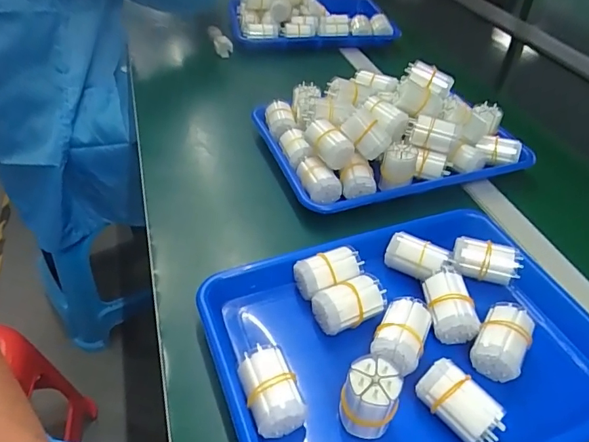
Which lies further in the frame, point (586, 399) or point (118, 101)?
point (118, 101)

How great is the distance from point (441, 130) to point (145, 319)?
35.61 inches

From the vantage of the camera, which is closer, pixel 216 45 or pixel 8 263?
pixel 216 45

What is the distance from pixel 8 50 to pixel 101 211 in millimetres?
361

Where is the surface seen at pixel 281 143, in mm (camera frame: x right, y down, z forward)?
(-18, -101, 609)

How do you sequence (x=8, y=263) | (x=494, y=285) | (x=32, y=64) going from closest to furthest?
(x=494, y=285)
(x=32, y=64)
(x=8, y=263)

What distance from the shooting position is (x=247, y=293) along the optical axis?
45.3 centimetres

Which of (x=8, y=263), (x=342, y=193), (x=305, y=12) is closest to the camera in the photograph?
(x=342, y=193)

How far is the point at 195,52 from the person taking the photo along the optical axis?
949 mm

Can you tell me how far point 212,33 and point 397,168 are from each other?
21.27 inches

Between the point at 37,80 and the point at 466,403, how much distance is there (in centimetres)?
87.8

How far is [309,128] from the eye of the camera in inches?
22.18

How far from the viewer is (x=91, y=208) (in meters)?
1.027

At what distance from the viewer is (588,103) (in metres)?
1.216

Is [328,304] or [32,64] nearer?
[328,304]

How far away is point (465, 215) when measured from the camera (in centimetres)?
52.1

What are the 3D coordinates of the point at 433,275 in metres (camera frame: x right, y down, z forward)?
(0.130, 0.051, 0.435)

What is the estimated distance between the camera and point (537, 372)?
0.404 m

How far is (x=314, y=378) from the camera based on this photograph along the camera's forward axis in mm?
394

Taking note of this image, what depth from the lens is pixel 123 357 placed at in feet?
4.047

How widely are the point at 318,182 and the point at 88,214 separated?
68.9 centimetres

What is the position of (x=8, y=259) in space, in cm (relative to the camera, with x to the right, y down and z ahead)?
(-101.7, 13.6, 164.4)

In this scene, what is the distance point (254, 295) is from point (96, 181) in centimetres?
63.3
